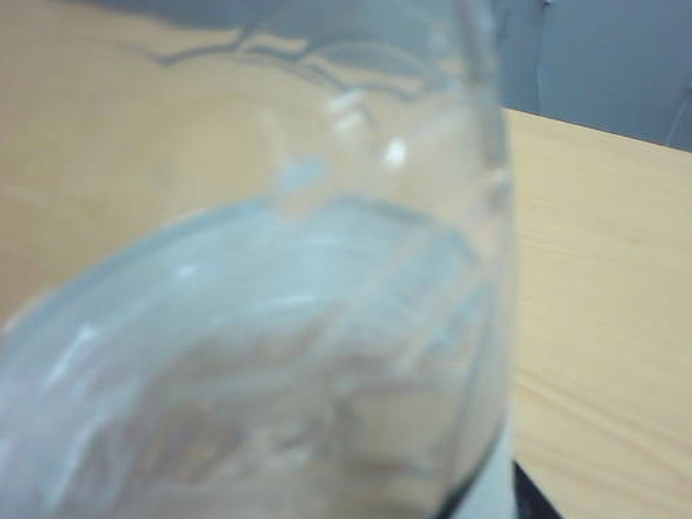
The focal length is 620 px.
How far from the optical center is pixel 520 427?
0.253 m

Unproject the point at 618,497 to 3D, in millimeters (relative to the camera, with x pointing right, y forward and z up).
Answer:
(101, 229, -88)

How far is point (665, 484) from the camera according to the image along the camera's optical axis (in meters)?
0.235

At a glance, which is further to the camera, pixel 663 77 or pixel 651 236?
pixel 663 77

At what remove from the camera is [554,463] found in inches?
9.43

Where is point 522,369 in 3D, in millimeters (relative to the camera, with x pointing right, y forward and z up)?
(80, 281, -50)

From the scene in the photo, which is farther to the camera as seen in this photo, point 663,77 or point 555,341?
point 663,77

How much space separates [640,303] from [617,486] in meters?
0.128

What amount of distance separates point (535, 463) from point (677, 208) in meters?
0.270

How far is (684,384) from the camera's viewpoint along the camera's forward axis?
0.281 metres

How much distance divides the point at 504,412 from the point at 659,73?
4.939 feet

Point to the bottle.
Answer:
(255, 323)

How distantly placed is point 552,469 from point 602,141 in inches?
14.29

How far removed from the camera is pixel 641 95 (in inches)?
59.84

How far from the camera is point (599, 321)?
12.36 inches

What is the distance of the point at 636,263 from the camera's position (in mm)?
362

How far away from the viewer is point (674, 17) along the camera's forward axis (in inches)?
55.91
